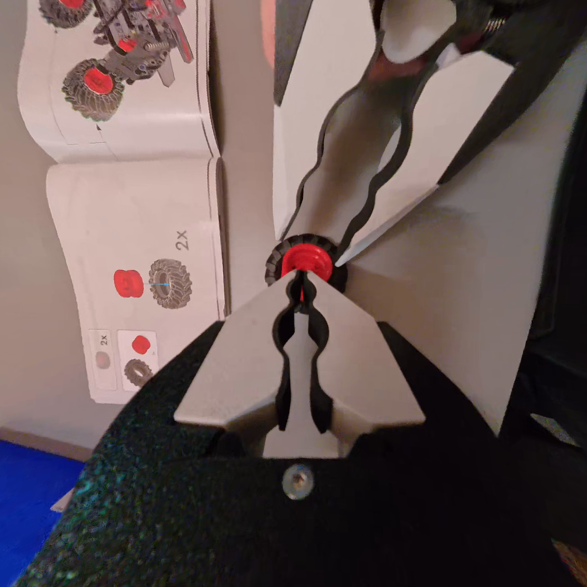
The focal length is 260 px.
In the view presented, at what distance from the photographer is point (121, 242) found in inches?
8.04

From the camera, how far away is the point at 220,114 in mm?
192

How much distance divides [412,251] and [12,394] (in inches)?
14.35

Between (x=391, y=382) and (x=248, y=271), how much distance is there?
0.497 ft

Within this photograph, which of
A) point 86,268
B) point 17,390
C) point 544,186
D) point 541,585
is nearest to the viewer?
point 541,585

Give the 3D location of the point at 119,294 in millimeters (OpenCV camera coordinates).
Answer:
(-138, 1, 213)

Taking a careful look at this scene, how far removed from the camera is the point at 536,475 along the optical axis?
0.231 meters

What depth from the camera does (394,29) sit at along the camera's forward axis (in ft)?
0.341

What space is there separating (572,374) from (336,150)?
0.712ft

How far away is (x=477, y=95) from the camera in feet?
0.311

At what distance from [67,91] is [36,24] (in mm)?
60

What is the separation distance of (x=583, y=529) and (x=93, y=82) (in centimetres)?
54.2

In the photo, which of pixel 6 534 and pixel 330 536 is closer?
pixel 330 536

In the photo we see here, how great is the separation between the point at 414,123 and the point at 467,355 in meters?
0.167

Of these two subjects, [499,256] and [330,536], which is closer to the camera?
[330,536]

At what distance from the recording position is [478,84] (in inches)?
3.65

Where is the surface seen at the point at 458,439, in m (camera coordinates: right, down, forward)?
(0.038, 0.034, 0.059)

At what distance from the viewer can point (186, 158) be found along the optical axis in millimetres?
195

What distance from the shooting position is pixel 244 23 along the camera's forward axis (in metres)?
0.183

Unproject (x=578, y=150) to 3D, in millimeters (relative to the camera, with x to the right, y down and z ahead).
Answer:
(178, -89, 162)

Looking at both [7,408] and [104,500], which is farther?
[7,408]

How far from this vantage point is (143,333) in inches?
8.53

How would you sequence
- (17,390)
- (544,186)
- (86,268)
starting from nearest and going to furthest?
(544,186), (86,268), (17,390)
